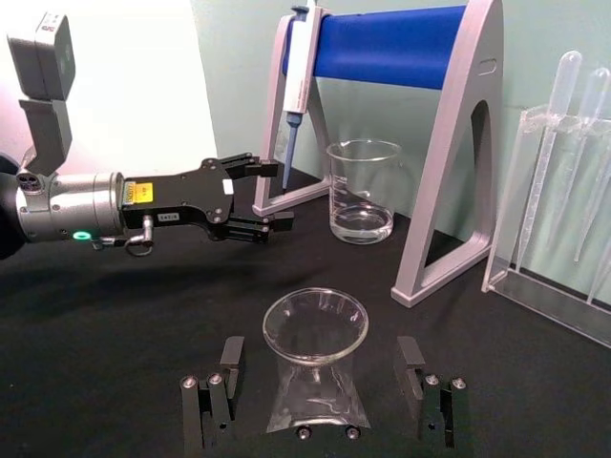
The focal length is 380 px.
The estimated depth of the white-and-blue pipette at <297, 86> from the camera is 46 centimetres.
Given the spot at pixel <311, 93> and the spot at pixel <496, 71>, the farther one from the lens is the spot at pixel <311, 93>.
Looking through the camera, the spot at pixel <383, 332> is about 35 centimetres away.
Seen from the camera, the spot at pixel <396, 251> lies at a depth of 48 centimetres.
